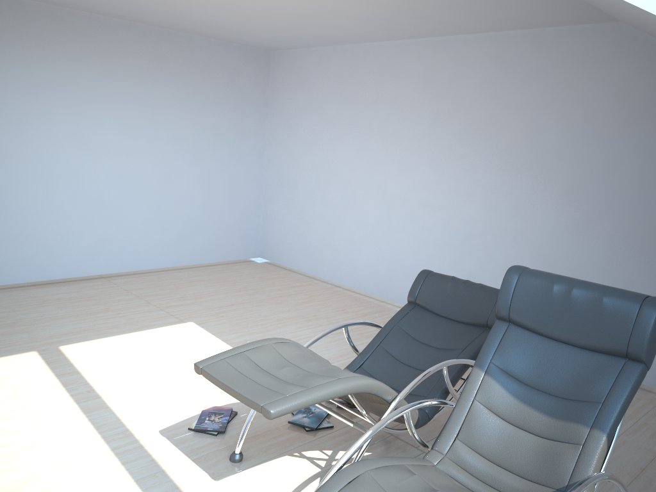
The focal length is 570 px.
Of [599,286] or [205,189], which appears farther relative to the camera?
[205,189]

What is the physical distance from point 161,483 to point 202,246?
4881mm

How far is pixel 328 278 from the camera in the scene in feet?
23.9

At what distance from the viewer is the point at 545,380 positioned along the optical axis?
8.61 ft

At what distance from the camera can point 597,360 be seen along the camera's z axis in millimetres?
2548

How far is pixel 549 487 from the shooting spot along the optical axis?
7.73ft

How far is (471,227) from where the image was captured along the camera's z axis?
5730 millimetres

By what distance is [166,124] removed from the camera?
6917mm

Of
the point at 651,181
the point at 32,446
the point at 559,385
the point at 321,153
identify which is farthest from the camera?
the point at 321,153

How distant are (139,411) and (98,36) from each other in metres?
4.38

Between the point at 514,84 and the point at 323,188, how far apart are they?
9.03 ft

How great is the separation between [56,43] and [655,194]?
19.2 ft

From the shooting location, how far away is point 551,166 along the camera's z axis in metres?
5.10

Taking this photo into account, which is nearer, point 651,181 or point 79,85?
point 651,181

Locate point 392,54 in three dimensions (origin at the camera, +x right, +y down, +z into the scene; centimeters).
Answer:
(71, -212, 629)

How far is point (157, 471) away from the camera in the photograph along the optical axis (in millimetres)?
3038

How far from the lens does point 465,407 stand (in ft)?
8.89

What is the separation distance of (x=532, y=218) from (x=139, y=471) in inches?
155

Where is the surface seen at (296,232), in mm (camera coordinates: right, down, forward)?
(-420, -177, 7670)

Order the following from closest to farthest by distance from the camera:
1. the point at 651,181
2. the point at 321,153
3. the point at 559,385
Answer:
the point at 559,385
the point at 651,181
the point at 321,153

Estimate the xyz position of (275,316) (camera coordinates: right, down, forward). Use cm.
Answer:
(-54, 72, 581)

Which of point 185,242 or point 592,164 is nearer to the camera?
point 592,164

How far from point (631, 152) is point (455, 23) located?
1.90 metres
